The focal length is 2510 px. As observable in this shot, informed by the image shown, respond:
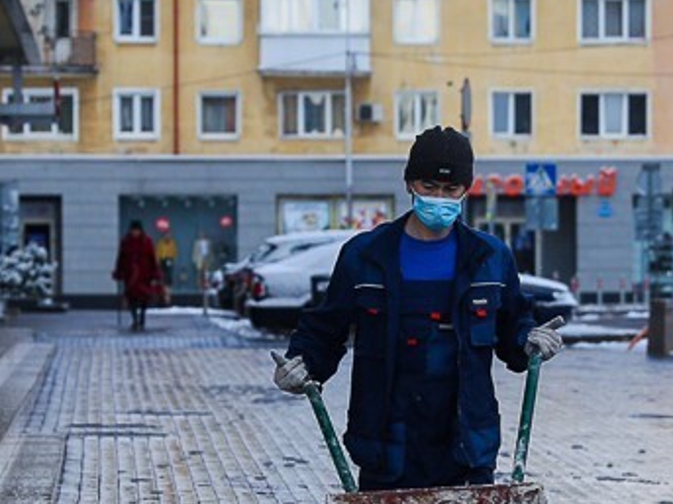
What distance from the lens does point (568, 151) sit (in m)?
65.2

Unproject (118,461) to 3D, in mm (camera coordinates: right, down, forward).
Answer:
(-1400, 1349, 16089)

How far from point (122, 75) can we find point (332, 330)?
59.2m

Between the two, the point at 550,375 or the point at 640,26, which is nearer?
the point at 550,375

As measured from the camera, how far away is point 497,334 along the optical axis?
6707mm

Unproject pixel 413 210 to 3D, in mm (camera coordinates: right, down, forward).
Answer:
(204, -109, 6691)

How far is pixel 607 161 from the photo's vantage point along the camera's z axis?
6508 centimetres

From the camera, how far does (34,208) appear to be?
215ft

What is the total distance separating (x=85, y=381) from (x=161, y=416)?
5.32m

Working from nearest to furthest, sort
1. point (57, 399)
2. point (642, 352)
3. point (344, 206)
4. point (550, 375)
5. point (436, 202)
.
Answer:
point (436, 202), point (57, 399), point (550, 375), point (642, 352), point (344, 206)

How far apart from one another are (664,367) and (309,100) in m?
37.2

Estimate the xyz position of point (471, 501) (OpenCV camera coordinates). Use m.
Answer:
(0.34, 0.62, 6.20)

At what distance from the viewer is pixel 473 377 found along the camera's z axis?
6.59 m

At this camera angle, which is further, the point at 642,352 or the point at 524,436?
the point at 642,352

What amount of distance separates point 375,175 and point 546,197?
11294 mm

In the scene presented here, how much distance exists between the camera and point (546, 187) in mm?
53383

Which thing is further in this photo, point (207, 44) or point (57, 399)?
point (207, 44)

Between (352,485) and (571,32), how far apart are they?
59.6 meters

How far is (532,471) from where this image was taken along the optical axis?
606 inches

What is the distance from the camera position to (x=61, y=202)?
214 feet

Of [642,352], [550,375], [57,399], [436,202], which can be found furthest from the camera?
[642,352]

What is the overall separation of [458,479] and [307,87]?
5894cm

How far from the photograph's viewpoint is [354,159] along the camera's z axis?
6497 cm
